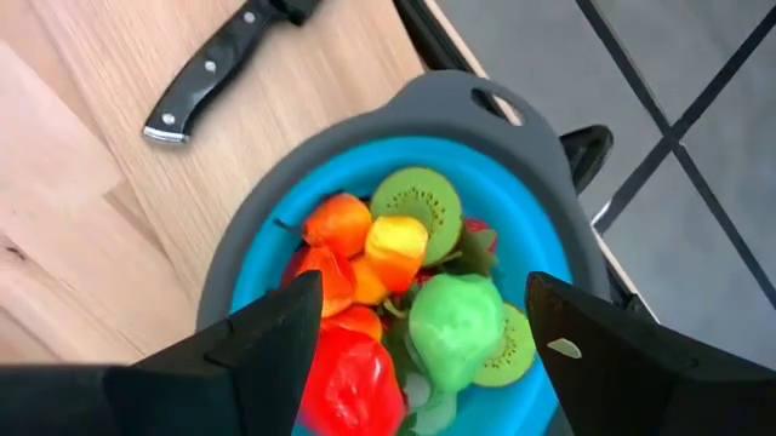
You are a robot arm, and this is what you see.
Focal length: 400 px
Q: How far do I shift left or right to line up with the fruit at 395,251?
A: Left by 0.8cm
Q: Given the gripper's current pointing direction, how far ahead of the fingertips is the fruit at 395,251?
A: 6.3cm
